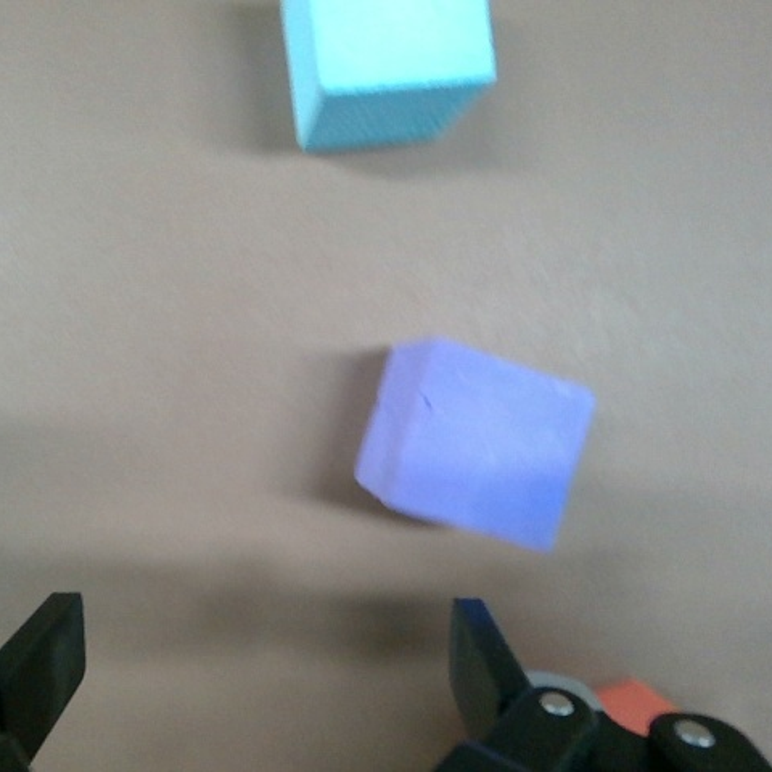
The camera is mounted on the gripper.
relative position of the small matte purple foam cube @ [475, 435] wrt fingertips in gripper coords
Right: 67 mm, up: 44 mm, forward: 49 mm.
relative position of the light blue block @ [386, 71] wrt fingertips in gripper coords
Right: 36 mm, up: 163 mm, forward: 52 mm.
relative position of the orange block @ [629, 700] wrt fingertips in gripper coords
Right: 150 mm, down: 80 mm, forward: 97 mm.
